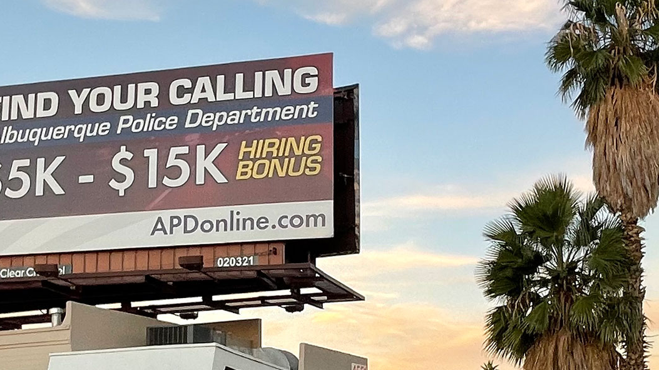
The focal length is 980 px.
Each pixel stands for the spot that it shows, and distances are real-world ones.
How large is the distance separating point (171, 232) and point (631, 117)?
11.4 m

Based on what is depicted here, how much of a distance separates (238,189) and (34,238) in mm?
5086

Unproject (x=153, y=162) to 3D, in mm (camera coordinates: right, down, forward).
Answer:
(-4153, -517, 23017)

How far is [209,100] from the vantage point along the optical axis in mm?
23342

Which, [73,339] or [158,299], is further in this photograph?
[158,299]

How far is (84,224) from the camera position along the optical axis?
22851 millimetres

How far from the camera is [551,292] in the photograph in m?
24.2

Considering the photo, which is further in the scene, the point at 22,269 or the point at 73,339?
the point at 22,269

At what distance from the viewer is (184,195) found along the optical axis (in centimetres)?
2254

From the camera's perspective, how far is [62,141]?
2367cm

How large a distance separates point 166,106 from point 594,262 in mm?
10905

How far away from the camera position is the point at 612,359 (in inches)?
906

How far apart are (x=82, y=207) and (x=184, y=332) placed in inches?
194

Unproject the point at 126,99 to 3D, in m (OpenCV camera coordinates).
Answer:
(-4.90, -2.06, 23.75)

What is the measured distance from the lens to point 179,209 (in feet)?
73.6

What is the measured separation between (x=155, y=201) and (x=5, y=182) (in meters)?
3.96

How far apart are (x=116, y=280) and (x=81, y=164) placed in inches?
122

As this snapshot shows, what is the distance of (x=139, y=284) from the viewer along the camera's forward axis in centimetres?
2277

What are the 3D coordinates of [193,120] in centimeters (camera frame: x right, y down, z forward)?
(-322, -151, 2322)

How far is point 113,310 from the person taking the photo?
2022 cm

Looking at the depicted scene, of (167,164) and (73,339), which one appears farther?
(167,164)
